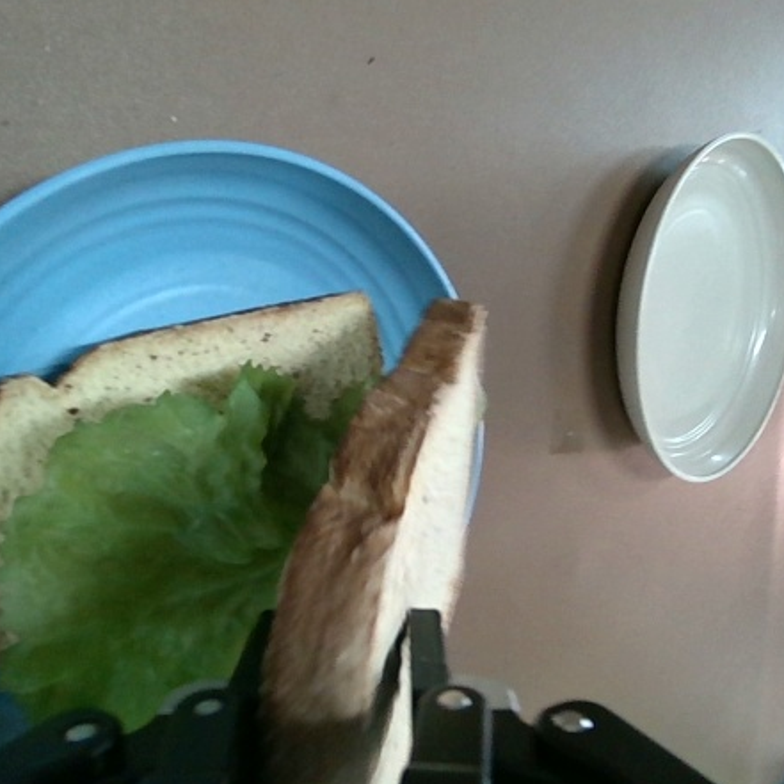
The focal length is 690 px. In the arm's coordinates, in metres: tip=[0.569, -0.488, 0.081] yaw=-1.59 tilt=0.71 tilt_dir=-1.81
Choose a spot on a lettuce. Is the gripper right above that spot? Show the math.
Lettuce: pixel (148, 550)
Where the gripper would land: (261, 581)
Error right in the image ≈ -0.028 m
Error up in the image ≈ 0.016 m
Image right, in the arm's axes = (cos(yaw), sin(yaw)) = (cos(-1.59), sin(-1.59)) = (-0.019, -1.000)
Image up, in the arm's axes = (-sin(yaw), cos(yaw)) = (1.000, -0.019)
Move = error right × image right + error up × image up = -0.028 × (-0.019, -1.000) + 0.016 × (1.000, -0.019) = (0.017, 0.028) m
New position = tip + move = (0.569, -0.488) + (0.017, 0.028) = (0.586, -0.460) m
Length of the move = √(0.017² + 0.028²) = 0.033 m
Lined up (within 0.02 m)? 0.033 ≥ 0.02, so no
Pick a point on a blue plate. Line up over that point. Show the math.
Blue plate: pixel (171, 232)
Where the gripper would land: (261, 581)
Error right in the image ≈ -0.003 m
Error up in the image ≈ 0.099 m
Image right, in the arm's axes = (cos(yaw), sin(yaw)) = (cos(-1.59), sin(-1.59)) = (-0.019, -1.000)
Image up, in the arm's axes = (-sin(yaw), cos(yaw)) = (1.000, -0.019)
Move = error right × image right + error up × image up = -0.003 × (-0.019, -1.000) + 0.099 × (1.000, -0.019) = (0.099, 0.001) m
New position = tip + move = (0.569, -0.488) + (0.099, 0.001) = (0.668, -0.487) m
Length of the move = √(0.099² + 0.001²) = 0.099 m
Already lined up (within 0.02 m)? 0.099 ≥ 0.02, so no
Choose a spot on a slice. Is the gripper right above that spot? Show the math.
Slice: pixel (377, 552)
Where the gripper would land: (261, 581)
Error right in the image ≈ -0.010 m, ignoring height (the point only appears right of the landing spot because of the viewpoint)
Error up in the image ≈ 0.038 m
Image right, in the arm's axes = (cos(yaw), sin(yaw)) = (cos(-1.59), sin(-1.59)) = (-0.019, -1.000)
Image up, in the arm's axes = (-sin(yaw), cos(yaw)) = (1.000, -0.019)
Move = error right × image right + error up × image up = -0.010 × (-0.019, -1.000) + 0.038 × (1.000, -0.019) = (0.038, 0.009) m
New position = tip + move = (0.569, -0.488) + (0.038, 0.009) = (0.607, -0.479) m
Length of the move = √(0.038² + 0.009²) = 0.039 m
Lined up (within 0.02 m)? 0.039 ≥ 0.02, so no
